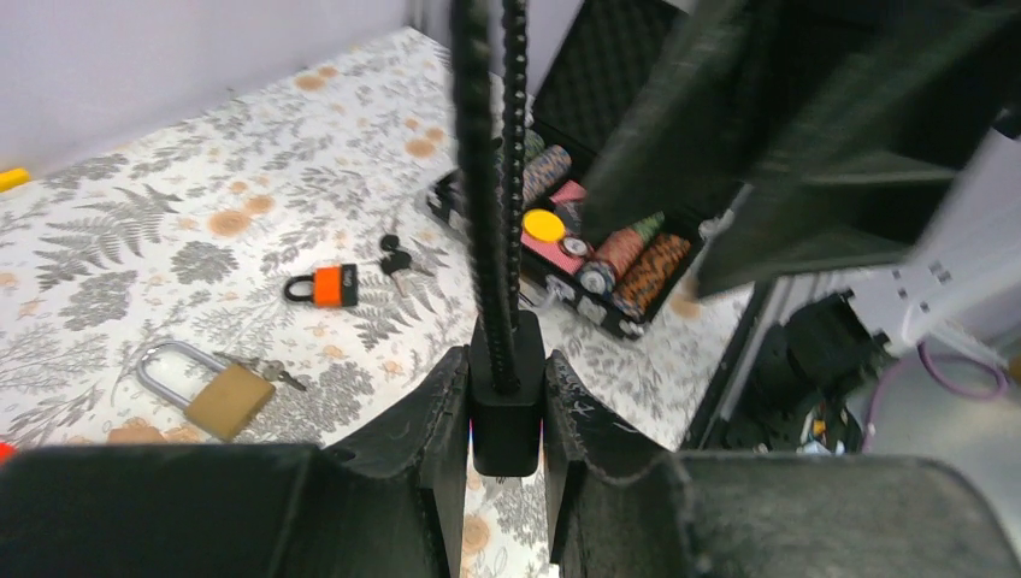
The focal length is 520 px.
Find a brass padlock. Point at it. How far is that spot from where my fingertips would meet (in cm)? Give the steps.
Where the fingertips would meet: at (505, 359), depth ≈ 14.9 cm
Brass padlock: at (228, 402), depth ≈ 43.2 cm
Ahead = object depth - fingertip depth = 43.2 - 14.9 = 28.3 cm
Right of the fingertips ≈ -23.7 cm
Down from the fingertips ≈ 7.2 cm
Distance = √(ahead² + right² + down²) = √(28.3² + (-23.7)² + 7.2²) = 37.6 cm
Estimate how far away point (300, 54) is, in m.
0.760
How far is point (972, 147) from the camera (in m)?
0.124
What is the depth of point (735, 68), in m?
0.137
